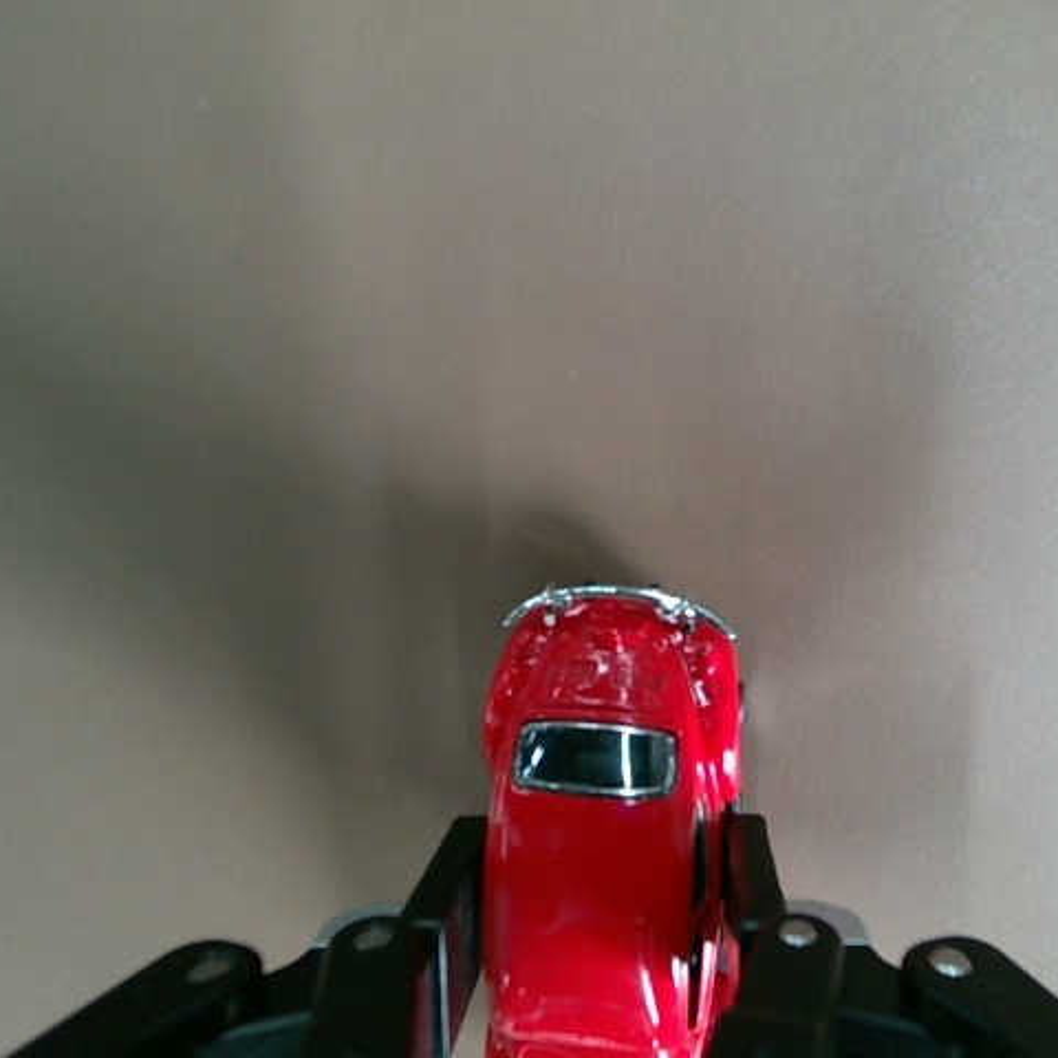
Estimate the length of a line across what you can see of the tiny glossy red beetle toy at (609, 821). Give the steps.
Real span ≈ 3.8 cm
Edges: (490, 821), (724, 821)
Apparent span = 724 − 490 = 234 px
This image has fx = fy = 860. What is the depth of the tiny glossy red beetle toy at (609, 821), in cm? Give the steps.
Distance = focal length × real span ÷ apparent span = 860 × 3.8 ÷ 234 = 14.0 cm
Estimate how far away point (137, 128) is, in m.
0.156
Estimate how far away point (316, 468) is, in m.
0.163
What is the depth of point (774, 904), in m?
0.127
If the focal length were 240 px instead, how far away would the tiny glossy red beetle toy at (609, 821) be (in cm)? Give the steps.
Distance = focal length × real span ÷ apparent span = 240 × 3.8 ÷ 234 = 3.9 cm
